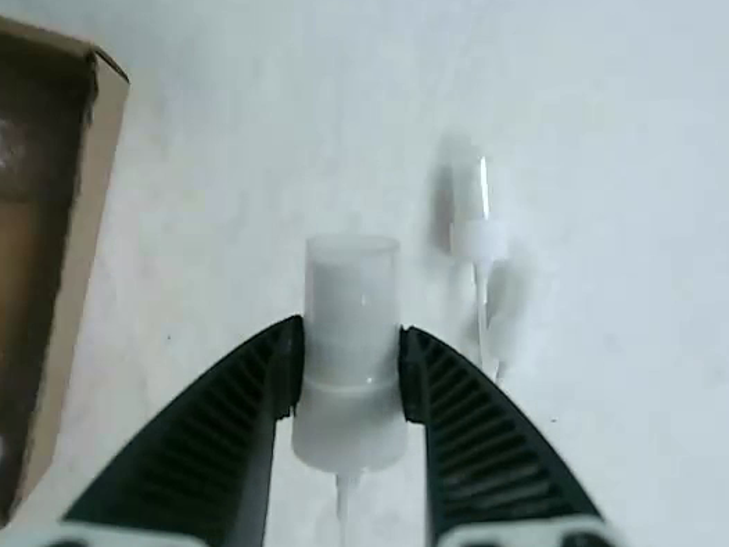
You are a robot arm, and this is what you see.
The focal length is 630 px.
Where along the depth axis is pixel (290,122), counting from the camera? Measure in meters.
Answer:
0.286
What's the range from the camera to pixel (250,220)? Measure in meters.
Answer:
0.286
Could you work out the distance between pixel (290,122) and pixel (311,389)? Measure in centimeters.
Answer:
17.8
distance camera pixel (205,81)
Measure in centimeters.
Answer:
27.8
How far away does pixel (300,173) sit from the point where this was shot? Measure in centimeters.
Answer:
28.9
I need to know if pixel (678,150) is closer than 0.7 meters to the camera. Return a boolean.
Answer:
True
